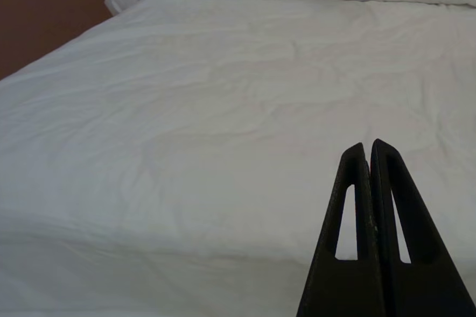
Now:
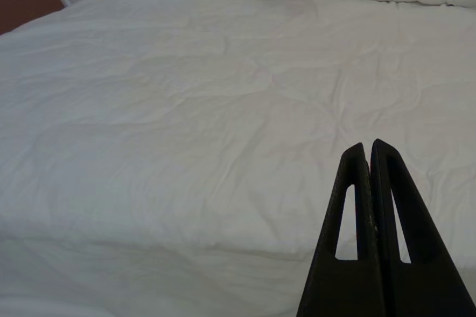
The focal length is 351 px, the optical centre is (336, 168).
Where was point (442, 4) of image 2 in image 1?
out of view
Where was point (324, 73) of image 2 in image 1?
[404, 78]
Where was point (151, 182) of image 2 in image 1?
[273, 194]
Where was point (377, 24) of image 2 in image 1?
[436, 27]
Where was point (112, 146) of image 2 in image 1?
[221, 156]
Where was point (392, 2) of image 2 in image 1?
[441, 5]
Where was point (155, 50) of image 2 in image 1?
[228, 55]
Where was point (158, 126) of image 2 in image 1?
[261, 135]
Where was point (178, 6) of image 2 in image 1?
[234, 9]
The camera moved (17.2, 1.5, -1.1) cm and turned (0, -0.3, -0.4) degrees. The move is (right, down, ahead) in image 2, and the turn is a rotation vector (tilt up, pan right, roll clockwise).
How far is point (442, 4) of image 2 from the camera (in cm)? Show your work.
Same point in image 1: out of view, so can't triangulate
Depth by eye ≈ 114.2 cm
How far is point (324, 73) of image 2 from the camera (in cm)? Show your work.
Same point in image 1: (404, 78)
Lens distortion: small
Without the rotation = (404, 78) rotated by (0, 0.3, 0.4) degrees = (407, 78)
Shift in x = 407 - 324 = 83 px
Pixels from centre = 407 - 336 = 71 px
Depth = (focal length × move right - pixels from centre × move ahead) / shift = (351 × 17.2 - 71 × (-1.1)) / 83 = (6037.2 - (-78.1)) / 83 = 6115.3 / 83 = 73.7 cm
